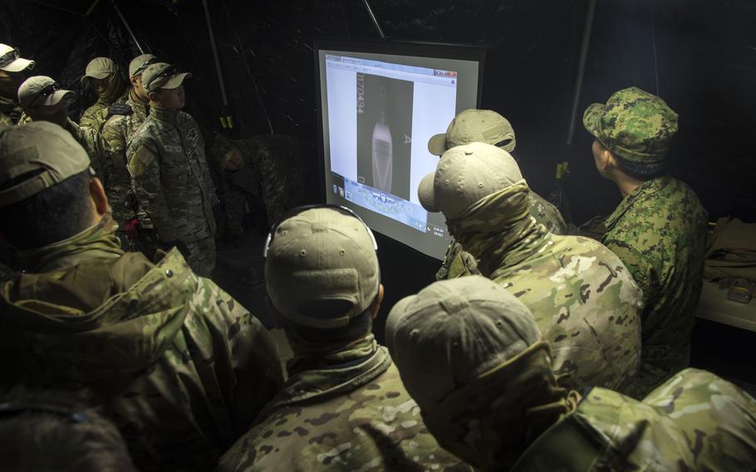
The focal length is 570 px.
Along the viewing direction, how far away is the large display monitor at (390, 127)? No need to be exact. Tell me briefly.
Measured from the camera, the large display monitor at (390, 127) is 2.0 m away.
